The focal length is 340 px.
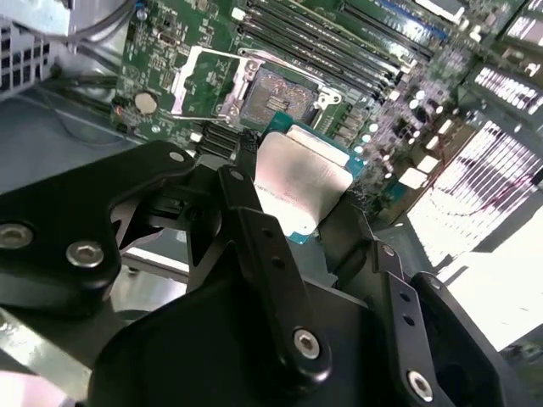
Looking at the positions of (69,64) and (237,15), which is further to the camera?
(69,64)

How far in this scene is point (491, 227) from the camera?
0.24 m

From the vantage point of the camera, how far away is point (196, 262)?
110 millimetres

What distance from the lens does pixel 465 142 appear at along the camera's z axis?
0.30 m

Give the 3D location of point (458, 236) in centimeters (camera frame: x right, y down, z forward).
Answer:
(15.3, 2.8, 27.2)

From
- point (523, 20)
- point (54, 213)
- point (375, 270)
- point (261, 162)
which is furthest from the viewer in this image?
point (523, 20)

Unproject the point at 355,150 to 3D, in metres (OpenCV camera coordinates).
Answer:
(0.085, -0.051, 0.334)

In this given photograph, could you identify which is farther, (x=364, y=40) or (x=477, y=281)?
(x=364, y=40)

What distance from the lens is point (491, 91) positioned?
0.871ft

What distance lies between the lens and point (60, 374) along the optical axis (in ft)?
0.19

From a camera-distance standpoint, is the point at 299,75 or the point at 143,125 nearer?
the point at 299,75

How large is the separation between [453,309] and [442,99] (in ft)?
0.87

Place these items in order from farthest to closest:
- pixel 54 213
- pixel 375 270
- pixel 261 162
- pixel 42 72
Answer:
pixel 42 72 → pixel 261 162 → pixel 375 270 → pixel 54 213

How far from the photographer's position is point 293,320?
65 mm

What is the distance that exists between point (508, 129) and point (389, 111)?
0.320 ft

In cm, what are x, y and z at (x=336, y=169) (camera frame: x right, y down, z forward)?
(2.9, -1.4, 14.9)

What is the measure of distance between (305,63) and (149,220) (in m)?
0.24

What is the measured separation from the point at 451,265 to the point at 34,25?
1.084ft

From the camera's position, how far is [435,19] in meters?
0.23

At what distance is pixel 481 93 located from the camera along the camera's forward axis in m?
0.28

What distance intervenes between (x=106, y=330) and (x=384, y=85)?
29.9 centimetres

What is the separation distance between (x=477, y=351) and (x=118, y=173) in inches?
4.24

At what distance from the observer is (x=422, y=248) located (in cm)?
30.3
